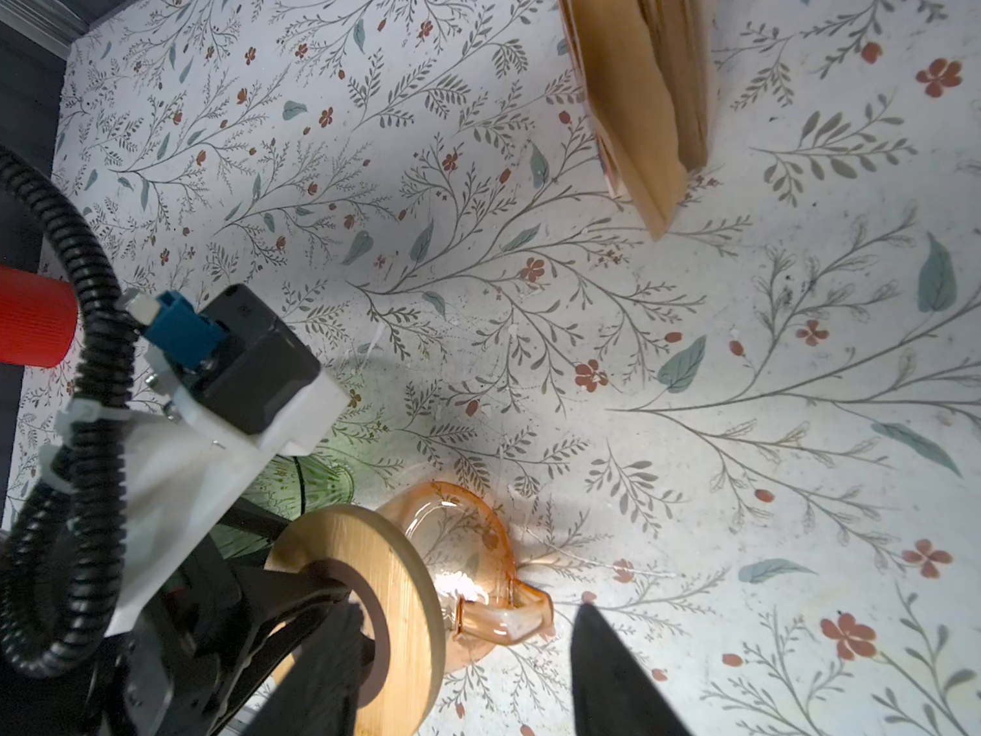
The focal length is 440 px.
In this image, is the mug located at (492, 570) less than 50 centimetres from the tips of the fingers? yes
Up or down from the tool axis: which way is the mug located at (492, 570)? down
